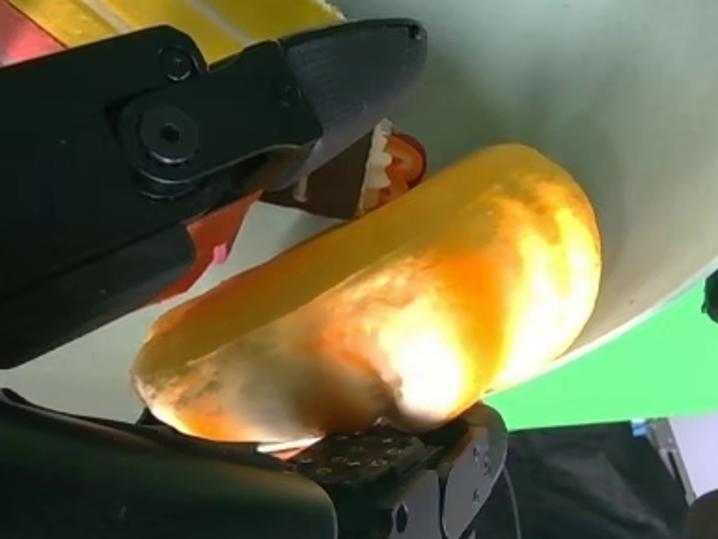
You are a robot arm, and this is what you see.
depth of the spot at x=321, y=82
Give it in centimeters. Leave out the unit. 9.7
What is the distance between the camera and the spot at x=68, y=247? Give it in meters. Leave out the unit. 0.074
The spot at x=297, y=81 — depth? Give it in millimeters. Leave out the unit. 94
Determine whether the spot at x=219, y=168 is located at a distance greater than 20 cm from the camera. No.
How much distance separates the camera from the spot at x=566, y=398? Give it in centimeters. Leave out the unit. 64.3
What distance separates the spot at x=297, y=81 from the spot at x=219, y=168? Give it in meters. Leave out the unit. 0.018
